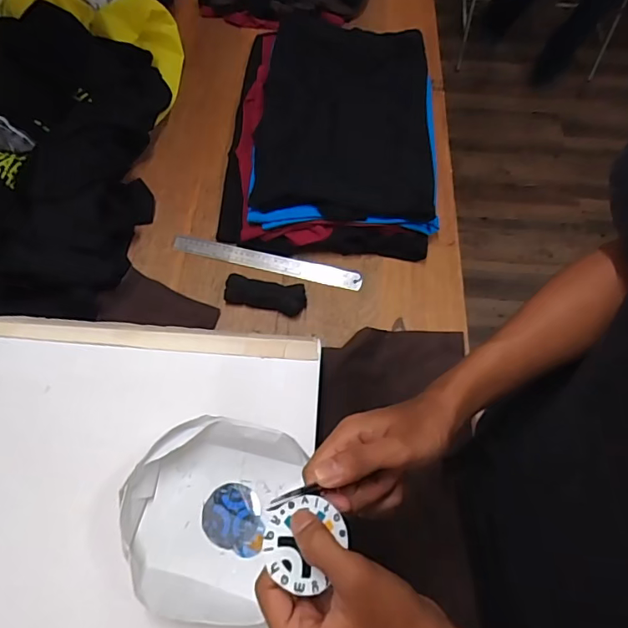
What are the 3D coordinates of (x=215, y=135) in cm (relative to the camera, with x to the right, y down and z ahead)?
(-19.6, -35.9, 91.3)

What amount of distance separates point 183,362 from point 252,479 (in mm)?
153

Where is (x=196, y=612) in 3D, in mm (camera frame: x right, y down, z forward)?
(-105, 268, 477)

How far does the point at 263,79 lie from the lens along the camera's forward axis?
92.0 cm

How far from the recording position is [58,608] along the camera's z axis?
0.485m

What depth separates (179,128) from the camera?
0.915 metres

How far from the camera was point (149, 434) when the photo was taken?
544 mm

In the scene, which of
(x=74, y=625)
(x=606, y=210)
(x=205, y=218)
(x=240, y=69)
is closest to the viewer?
(x=74, y=625)

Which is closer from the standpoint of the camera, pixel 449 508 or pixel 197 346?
pixel 197 346

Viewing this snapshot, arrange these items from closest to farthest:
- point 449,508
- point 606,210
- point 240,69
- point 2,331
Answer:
point 2,331 → point 449,508 → point 240,69 → point 606,210

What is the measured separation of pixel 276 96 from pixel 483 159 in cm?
121.2

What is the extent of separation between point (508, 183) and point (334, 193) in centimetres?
130.7

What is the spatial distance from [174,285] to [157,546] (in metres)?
0.404

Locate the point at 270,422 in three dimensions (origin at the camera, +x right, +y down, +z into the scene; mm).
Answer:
(-47, 116, 546)

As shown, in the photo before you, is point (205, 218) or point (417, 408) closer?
point (417, 408)

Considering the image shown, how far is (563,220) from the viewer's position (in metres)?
1.731

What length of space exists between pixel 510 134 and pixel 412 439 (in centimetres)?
191.0

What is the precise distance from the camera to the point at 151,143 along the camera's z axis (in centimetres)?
88.2

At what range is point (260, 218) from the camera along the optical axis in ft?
2.515

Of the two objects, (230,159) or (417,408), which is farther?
(230,159)

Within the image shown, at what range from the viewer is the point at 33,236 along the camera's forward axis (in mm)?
709

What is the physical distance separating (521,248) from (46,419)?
1605mm

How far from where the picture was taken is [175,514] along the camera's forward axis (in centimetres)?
51.5
